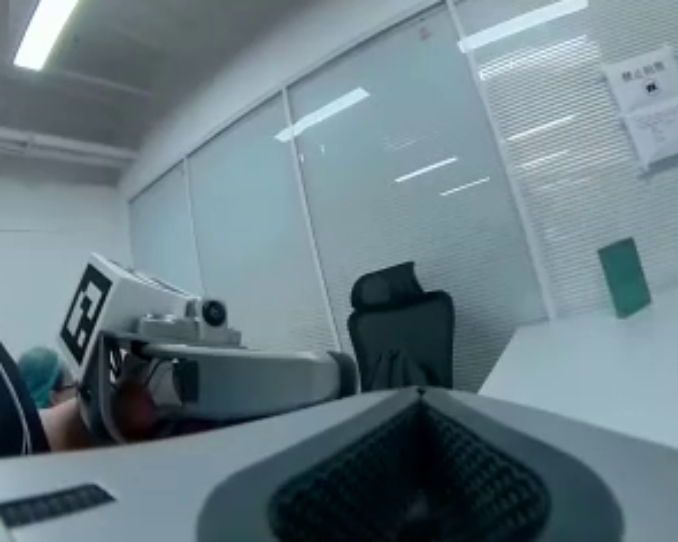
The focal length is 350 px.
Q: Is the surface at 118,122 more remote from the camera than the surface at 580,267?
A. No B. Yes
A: B.
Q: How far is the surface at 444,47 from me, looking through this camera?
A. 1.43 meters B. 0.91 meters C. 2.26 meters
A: A.
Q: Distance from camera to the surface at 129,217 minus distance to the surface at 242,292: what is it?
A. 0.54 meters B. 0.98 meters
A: B.
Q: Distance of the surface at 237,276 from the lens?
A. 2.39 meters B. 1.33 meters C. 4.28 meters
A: A.
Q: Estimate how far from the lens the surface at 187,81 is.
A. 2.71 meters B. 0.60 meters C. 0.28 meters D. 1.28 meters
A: A.
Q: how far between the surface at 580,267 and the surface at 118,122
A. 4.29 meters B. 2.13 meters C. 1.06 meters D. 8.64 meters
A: A.
